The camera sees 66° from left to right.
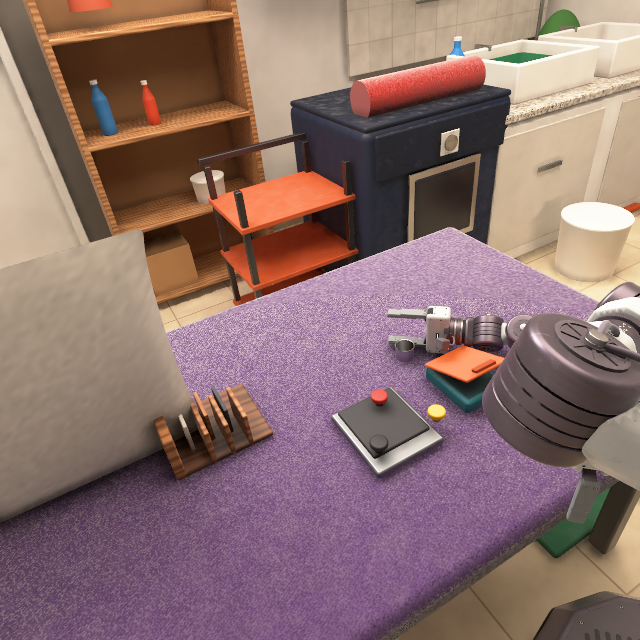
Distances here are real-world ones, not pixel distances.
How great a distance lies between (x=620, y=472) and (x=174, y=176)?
111.28 inches

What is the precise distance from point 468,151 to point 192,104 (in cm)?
149.3

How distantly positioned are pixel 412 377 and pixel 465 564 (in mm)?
436

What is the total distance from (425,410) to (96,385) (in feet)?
2.137

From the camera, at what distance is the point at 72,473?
0.913 m

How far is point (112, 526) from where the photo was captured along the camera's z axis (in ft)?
2.950

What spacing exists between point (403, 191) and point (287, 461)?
1.587 m

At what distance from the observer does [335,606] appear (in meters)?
0.754

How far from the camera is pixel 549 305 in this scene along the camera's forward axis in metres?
1.309

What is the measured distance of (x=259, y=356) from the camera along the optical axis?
4.100ft

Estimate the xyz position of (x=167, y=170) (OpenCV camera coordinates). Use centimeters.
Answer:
(-86.5, -84.8, 277.9)

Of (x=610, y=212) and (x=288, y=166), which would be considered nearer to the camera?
(x=610, y=212)

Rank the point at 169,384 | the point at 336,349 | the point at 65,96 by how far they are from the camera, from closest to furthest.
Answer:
the point at 169,384, the point at 336,349, the point at 65,96

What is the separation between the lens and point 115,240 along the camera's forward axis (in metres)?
0.773

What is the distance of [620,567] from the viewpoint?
146.3 centimetres

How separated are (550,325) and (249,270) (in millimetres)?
2009

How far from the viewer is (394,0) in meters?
3.076

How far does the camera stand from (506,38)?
143.02 inches

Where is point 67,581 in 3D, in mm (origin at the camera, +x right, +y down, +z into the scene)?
(-425, 440, 824)

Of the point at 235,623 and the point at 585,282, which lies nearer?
the point at 235,623

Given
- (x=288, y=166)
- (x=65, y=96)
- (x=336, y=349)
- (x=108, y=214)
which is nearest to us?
(x=336, y=349)

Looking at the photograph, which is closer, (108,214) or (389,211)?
(389,211)

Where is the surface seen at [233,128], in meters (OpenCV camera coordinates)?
(-0.494, -1.093, 2.798)
